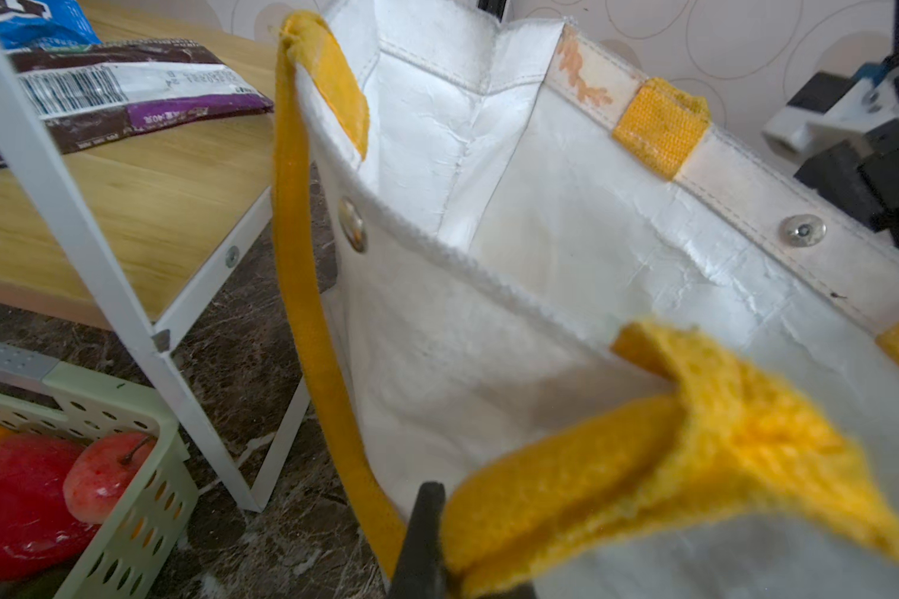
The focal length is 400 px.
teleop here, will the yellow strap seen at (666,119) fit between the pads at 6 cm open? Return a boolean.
True
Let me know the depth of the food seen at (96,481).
Approximately 16.2 cm
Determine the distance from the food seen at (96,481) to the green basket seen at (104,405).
Approximately 3.0 cm
